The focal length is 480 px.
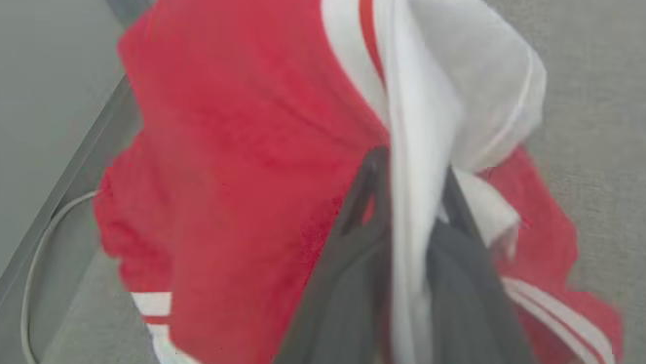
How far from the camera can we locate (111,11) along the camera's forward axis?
651 mm

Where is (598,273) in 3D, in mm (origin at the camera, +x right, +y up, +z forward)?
(124, -43, 203)

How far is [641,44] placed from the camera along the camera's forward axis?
26.9 cm

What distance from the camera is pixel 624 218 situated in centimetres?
21.2

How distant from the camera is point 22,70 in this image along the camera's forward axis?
57.7 centimetres

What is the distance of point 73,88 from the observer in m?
0.644

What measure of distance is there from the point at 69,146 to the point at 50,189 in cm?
5.7

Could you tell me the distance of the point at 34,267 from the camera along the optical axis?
0.657 meters

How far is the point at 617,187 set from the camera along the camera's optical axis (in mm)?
220

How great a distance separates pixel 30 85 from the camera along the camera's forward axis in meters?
0.591

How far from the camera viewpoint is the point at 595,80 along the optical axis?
0.259m

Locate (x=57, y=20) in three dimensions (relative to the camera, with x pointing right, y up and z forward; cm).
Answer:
(-30.0, 18.5, 59.1)

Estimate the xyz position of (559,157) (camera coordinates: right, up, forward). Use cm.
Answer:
(12.4, 1.2, 23.6)
